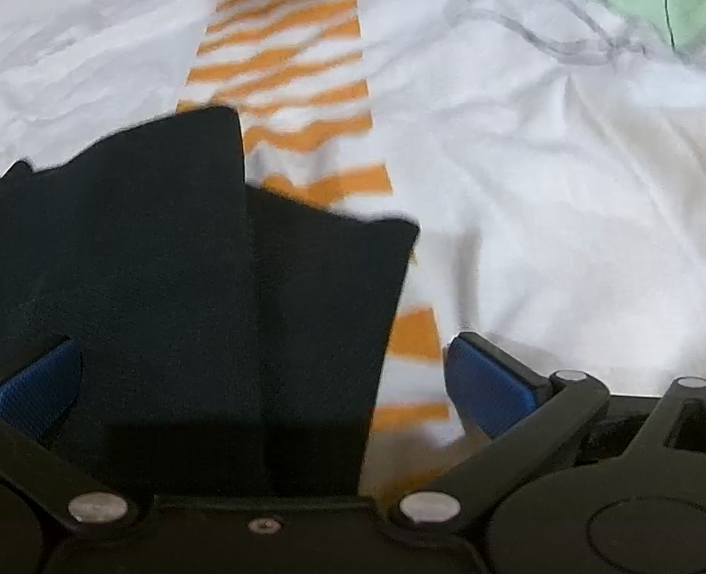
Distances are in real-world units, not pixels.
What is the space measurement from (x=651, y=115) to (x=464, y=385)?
0.328ft

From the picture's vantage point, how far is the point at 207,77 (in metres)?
0.261

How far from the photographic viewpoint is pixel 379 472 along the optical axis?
0.119 metres

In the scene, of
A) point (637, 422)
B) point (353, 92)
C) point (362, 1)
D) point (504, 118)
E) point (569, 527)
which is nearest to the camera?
point (569, 527)

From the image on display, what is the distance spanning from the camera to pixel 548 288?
0.445ft

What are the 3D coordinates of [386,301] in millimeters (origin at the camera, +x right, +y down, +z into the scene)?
(9, 4, 146)

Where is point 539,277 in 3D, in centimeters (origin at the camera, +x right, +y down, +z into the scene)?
(4.8, -0.2, 13.8)

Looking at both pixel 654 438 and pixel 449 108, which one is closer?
pixel 654 438

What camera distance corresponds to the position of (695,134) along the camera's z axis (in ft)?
0.440

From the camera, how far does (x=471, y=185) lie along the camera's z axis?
16.4cm

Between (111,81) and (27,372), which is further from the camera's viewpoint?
(111,81)

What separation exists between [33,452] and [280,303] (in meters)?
0.085

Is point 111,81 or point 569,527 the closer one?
point 569,527

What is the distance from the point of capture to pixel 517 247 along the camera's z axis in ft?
0.478

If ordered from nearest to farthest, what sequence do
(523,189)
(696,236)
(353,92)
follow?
(696,236) → (523,189) → (353,92)

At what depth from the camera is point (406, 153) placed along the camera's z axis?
0.182m

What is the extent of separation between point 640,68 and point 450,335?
10.9cm

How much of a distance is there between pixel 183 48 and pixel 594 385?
0.288m

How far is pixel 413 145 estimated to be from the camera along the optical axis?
0.600 ft

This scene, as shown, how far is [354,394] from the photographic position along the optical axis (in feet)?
0.434

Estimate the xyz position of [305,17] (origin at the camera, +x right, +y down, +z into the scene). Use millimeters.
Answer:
(-22, -139, 270)

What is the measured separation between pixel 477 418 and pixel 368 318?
0.044 m

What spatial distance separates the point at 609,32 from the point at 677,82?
43 millimetres
